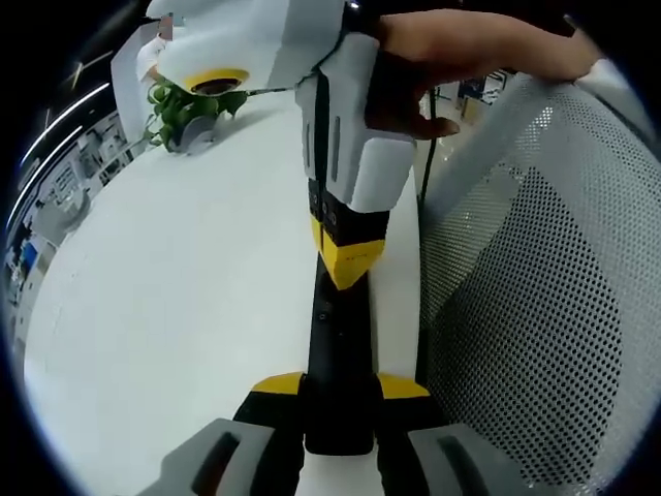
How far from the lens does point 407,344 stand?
0.128 meters

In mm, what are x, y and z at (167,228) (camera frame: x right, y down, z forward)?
(-225, -47, 212)

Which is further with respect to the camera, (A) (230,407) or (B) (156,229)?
(B) (156,229)

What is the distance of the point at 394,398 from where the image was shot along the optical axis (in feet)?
0.256

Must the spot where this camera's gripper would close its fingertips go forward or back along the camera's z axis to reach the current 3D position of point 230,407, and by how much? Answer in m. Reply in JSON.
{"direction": "back", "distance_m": 0.020}

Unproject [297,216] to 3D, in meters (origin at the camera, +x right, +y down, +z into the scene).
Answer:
(-0.044, -0.049, 0.212)

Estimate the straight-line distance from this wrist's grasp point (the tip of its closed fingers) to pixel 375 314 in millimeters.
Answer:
36

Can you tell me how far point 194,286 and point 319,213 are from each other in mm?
134

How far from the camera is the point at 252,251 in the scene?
0.603 feet

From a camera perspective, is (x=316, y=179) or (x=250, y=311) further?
(x=250, y=311)

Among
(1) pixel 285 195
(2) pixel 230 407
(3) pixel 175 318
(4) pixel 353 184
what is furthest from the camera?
(1) pixel 285 195

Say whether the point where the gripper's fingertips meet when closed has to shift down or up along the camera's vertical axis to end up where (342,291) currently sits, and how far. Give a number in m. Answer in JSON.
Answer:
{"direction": "up", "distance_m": 0.034}

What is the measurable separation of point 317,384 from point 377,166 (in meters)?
0.100

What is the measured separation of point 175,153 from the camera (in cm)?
42.0

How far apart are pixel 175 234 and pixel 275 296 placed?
0.559 feet

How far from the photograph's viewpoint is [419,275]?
162 millimetres

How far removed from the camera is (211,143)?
411 millimetres

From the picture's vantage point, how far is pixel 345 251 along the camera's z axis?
0.104 metres

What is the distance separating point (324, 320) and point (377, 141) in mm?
95

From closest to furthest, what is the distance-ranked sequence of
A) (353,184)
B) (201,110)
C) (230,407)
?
1. (353,184)
2. (230,407)
3. (201,110)

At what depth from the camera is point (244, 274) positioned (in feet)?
0.553

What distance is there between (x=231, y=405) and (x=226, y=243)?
0.147 metres

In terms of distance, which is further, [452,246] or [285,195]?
[285,195]

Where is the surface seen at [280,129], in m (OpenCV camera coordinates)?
(-0.139, -0.306, 0.410)

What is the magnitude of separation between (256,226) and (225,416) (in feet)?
0.562

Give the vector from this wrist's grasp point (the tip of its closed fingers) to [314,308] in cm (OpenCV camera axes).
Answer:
(-1.4, -2.4, 0.6)

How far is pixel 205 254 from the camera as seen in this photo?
18.3 cm
